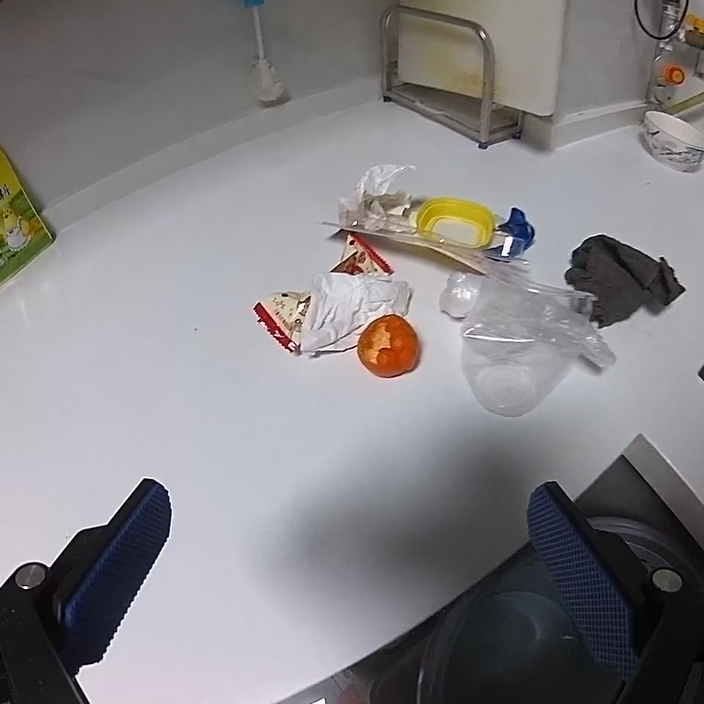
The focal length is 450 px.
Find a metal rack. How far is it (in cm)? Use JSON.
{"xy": [488, 89], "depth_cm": 44.6}
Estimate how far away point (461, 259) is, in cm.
36.9
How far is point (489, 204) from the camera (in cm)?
43.9
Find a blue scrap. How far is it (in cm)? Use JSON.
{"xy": [517, 228], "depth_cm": 39.4}
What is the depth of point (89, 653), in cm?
6.0
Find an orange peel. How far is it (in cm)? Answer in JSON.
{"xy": [387, 345], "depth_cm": 30.5}
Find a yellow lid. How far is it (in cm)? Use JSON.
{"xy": [456, 222], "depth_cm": 42.0}
